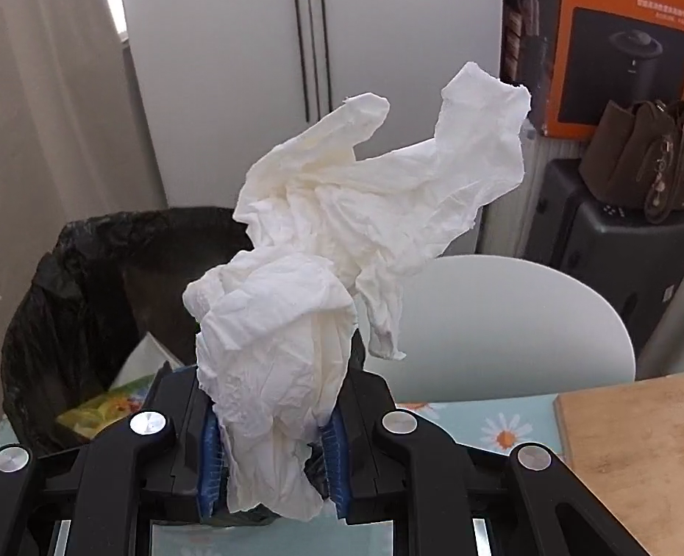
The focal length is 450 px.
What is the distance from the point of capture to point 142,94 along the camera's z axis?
110.3 cm

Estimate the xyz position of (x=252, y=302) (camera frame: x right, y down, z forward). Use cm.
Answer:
(-1.7, 0.5, 8.7)

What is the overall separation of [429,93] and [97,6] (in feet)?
2.899

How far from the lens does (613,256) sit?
2.694 ft

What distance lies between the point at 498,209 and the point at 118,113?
43.68 inches

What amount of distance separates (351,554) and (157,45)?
1191mm

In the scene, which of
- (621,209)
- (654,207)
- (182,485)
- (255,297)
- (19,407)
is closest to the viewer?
(182,485)

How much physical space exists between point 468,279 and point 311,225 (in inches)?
15.84

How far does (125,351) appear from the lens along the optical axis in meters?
0.390

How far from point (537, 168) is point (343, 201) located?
1084 millimetres

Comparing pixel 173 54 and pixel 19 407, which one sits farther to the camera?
pixel 173 54

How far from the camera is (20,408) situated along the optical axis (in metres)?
0.220

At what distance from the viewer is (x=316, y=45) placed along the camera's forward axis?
3.372 ft

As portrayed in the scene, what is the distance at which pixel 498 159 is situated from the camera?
0.101 meters

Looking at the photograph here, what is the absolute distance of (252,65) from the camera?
1.061 metres

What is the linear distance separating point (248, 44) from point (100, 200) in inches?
21.31

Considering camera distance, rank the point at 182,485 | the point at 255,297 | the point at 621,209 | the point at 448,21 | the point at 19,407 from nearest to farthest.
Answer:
the point at 182,485, the point at 255,297, the point at 19,407, the point at 621,209, the point at 448,21

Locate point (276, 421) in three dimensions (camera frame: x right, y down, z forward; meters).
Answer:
(-0.012, 0.029, 0.088)

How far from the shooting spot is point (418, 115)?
116.1 cm

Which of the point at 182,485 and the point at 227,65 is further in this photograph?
the point at 227,65

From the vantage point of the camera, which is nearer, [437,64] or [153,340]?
[153,340]

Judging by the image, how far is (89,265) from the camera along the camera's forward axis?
323 millimetres

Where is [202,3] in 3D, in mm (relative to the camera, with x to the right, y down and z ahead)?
(-329, -683, 938)
